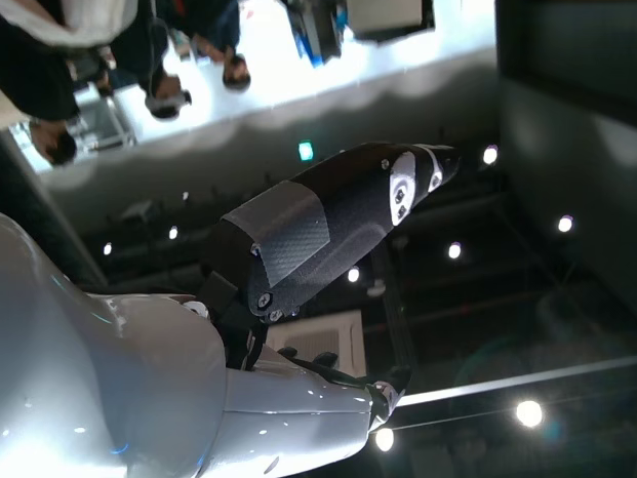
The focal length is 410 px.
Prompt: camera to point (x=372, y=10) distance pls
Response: 190.1 cm

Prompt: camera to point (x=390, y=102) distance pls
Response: 486.4 cm

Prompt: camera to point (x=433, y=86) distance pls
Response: 477.3 cm

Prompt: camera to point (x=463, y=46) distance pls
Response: 454.0 cm

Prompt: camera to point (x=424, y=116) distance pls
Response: 495.2 cm

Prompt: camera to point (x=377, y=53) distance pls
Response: 457.7 cm

